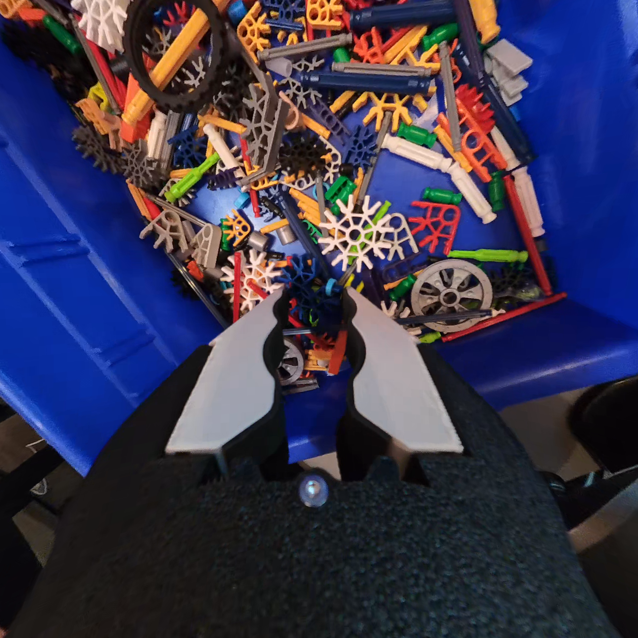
Input: If you measured from the camera, how much farther would pixel [487, 289] be than pixel [288, 617], in cm?
Output: 9.5
Input: how far is it pixel [46, 93] to pixel [333, 78]
Answer in cm.
Output: 13.5
Input: what depth is pixel [46, 93] at
Answer in cm.
Output: 12.6
Input: Give me the direct distance from pixel [177, 389] to pixel [288, 617]. Answer in cm.
Output: 5.8
Input: Camera distance of pixel [333, 78], in cm?
Output: 11.5
Input: Which of the two, pixel [590, 4] or pixel [346, 154], is further from the camera?
Output: pixel [346, 154]
Input: depth of pixel [177, 389]
Answer in cm.
Output: 7.7
Input: Measure pixel [346, 154] to pixel [590, 4], straight line. Answer in cm.
Output: 8.4
